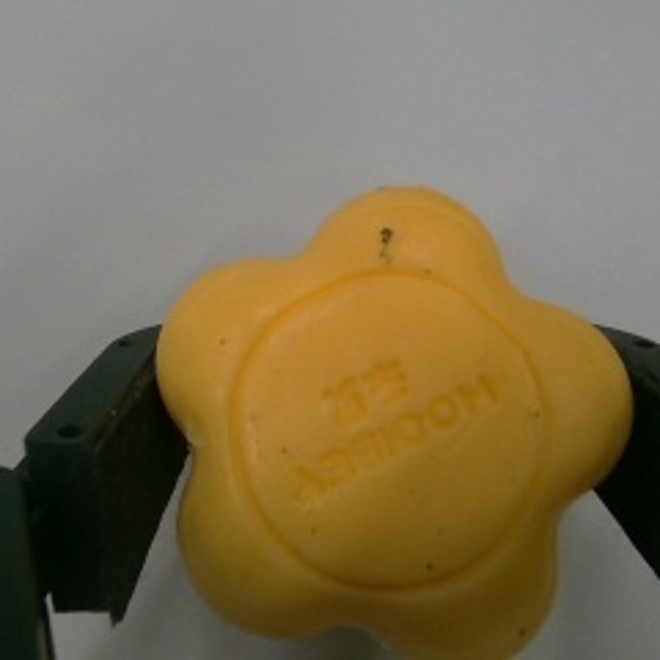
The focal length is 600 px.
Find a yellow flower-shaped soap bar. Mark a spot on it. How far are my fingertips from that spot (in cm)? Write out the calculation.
Where the fingertips would meet: at (364, 370), depth ~ 11.4 cm
Yellow flower-shaped soap bar: at (397, 400), depth ~ 6.8 cm
Forward = object depth - fingertip depth = 6.8 - 11.4 = -4.6 cm
Right of the fingertips ~ 0.0 cm
Down from the fingertips ~ 0.0 cm
Total distance = sqrt(forward**2 + right**2 + down**2) = sqrt((-4.6)**2 + 0.0**2 + 0.0**2) = 4.6 cm
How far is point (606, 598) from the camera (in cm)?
10.7
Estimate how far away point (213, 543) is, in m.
0.069
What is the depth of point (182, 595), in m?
0.106
